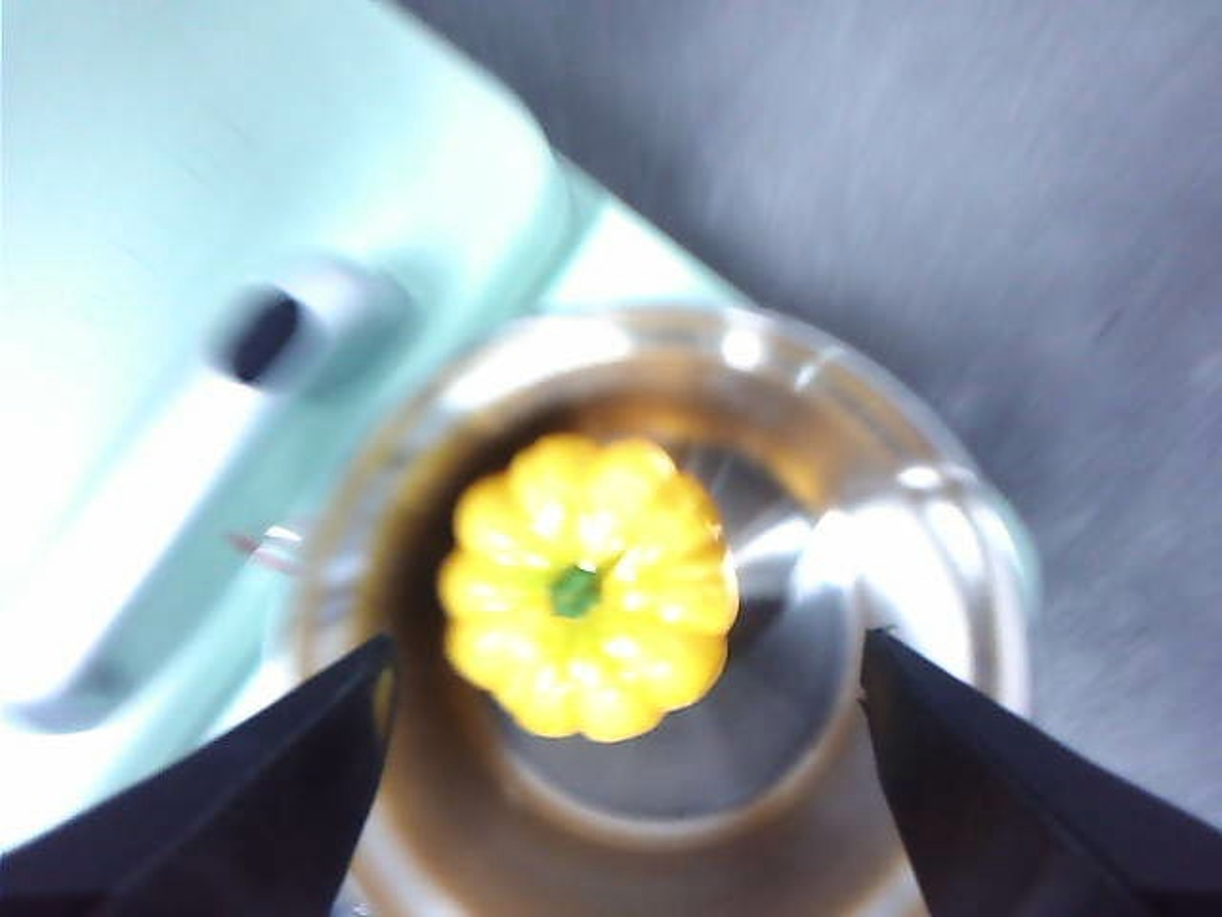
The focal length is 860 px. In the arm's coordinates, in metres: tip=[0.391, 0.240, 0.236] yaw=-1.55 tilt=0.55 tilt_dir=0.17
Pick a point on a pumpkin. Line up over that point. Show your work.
Pumpkin: at (587, 608)
Where the gripper would land: (659, 638)
Error right in the picture ~ -0.018 m
Error up in the picture ~ 0.006 m
Picture right, in the arm's axes = (cos(yaw), sin(yaw)) = (cos(-1.55), sin(-1.55)) = (0.021, -1.000)
Picture up, in the arm's axes = (-sin(yaw), cos(yaw)) = (1.000, 0.021)
Move = error right * picture right + error up * picture up = -0.018 * (0.021, -1.000) + 0.006 * (1.000, 0.021) = (0.006, 0.018) m
Goal = tip + move = (0.391, 0.240) + (0.006, 0.018) = (0.397, 0.258) m
Distance to move = sqrt(0.006**2 + 0.018**2) = 0.019 m
Lined up already (within 0.02 m)? 0.019 < 0.02, so yes
